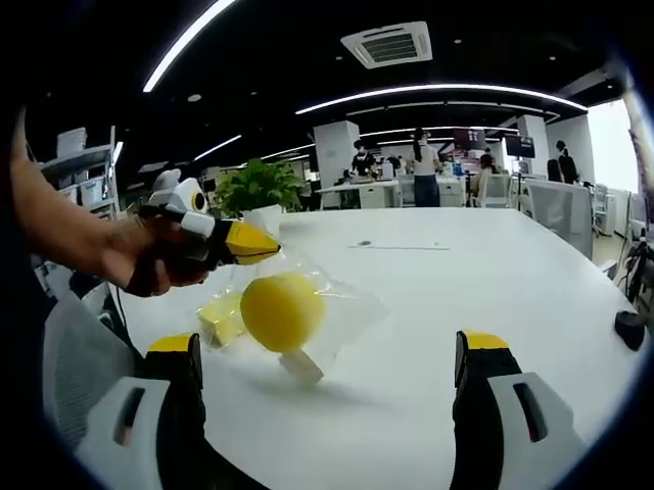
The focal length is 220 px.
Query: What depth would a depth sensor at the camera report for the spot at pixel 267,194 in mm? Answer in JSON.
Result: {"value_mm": 790}
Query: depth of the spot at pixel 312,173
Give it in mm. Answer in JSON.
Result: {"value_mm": 5878}
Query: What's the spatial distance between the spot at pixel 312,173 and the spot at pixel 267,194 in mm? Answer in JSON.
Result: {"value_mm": 5382}
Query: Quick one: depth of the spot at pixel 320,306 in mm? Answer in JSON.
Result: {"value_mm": 183}
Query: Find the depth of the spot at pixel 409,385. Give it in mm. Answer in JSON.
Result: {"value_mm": 179}
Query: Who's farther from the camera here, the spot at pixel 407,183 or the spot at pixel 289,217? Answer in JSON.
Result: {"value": "spot at pixel 407,183"}
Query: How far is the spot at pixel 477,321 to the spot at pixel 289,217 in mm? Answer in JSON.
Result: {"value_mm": 1138}
